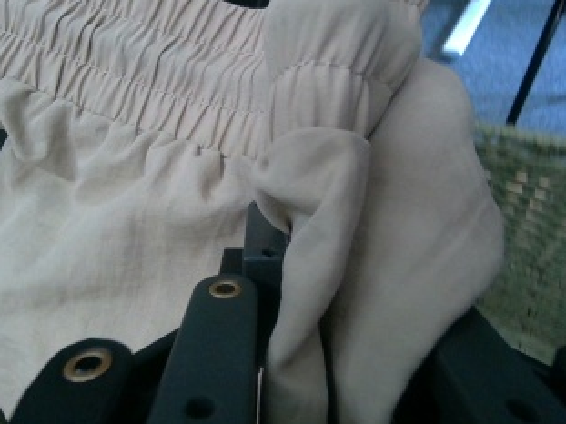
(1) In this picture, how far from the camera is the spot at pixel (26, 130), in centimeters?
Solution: around 12.5 cm
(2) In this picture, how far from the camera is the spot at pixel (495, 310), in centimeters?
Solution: around 24.9 cm
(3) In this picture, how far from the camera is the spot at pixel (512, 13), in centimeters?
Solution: around 143.9 cm
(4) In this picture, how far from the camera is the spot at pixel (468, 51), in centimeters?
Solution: around 137.0 cm
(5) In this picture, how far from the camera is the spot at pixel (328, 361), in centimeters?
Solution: around 7.1 cm
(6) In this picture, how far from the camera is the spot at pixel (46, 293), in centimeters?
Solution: around 10.6 cm
